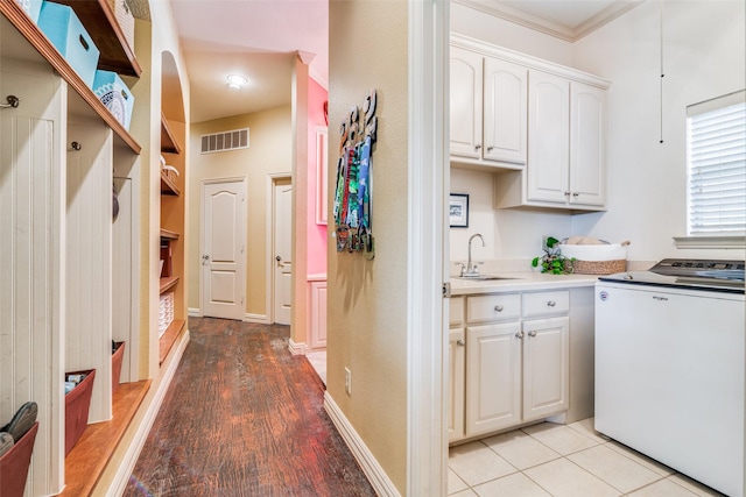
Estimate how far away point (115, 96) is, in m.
1.67
